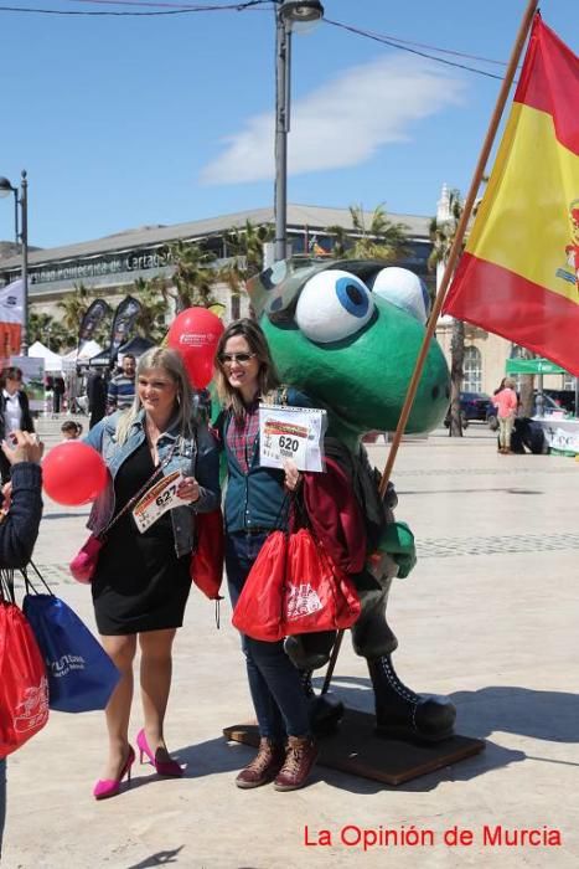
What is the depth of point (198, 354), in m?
4.457
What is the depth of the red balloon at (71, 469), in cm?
357.6
